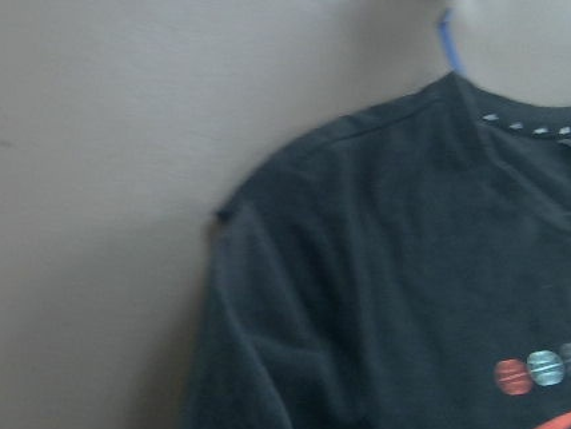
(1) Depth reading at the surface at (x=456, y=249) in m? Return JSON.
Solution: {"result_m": 0.339}
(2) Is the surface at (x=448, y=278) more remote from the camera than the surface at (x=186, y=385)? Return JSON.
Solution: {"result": true}
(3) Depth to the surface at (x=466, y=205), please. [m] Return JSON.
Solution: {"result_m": 0.356}
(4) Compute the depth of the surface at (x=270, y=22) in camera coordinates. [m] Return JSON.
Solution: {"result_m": 0.355}
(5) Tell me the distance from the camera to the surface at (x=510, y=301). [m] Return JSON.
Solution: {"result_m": 0.338}
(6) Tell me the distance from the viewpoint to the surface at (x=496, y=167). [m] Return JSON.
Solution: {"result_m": 0.369}
